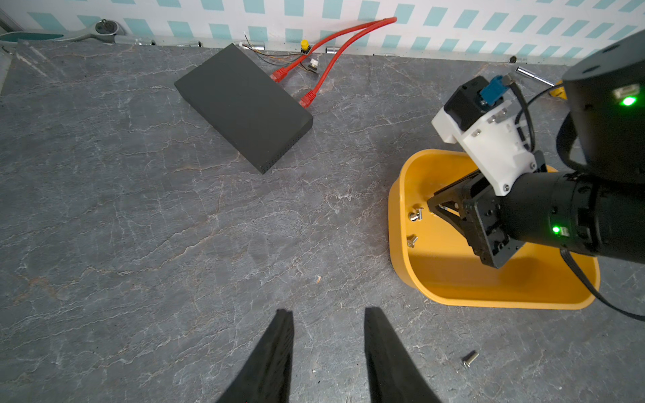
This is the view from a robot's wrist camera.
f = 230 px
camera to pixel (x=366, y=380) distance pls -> 0.253 meters
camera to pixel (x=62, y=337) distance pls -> 0.225 meters
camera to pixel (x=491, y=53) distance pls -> 0.472 meters
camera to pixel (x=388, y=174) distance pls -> 0.330 meters
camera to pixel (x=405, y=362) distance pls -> 0.067 meters
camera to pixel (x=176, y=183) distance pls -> 0.281 meters
